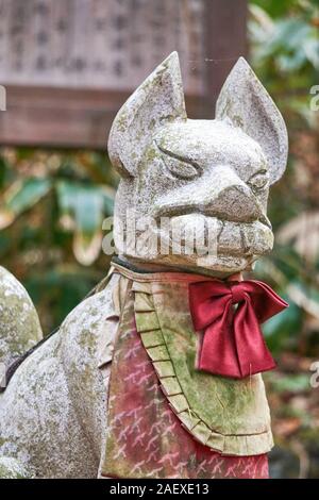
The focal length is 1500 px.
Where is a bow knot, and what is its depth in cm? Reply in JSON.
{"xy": [233, 326], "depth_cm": 147.4}
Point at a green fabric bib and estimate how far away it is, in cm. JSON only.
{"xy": [192, 387], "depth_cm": 143.9}
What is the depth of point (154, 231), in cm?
144.6
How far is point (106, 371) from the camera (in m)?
1.459
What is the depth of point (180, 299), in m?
1.466
